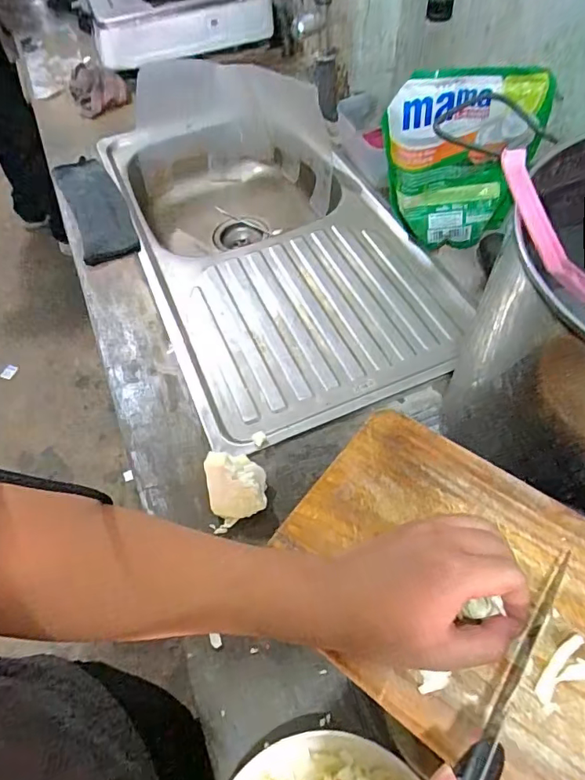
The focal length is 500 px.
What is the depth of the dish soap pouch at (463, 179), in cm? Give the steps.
Edge pixels: (468, 68), (468, 247)
Real span ≈ 24.0 cm
Apparent span = 247 - 68 = 179 px
Depth = focal length * real span / apparent span = 500 * 24.0 / 179 = 67.0 cm
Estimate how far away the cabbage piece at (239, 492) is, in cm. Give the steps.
Edge pixels: (224, 452), (224, 532)
Real span ≈ 8.3 cm
Apparent span = 532 - 452 = 80 px
Depth = focal length * real span / apparent span = 500 * 8.3 / 80 = 51.9 cm
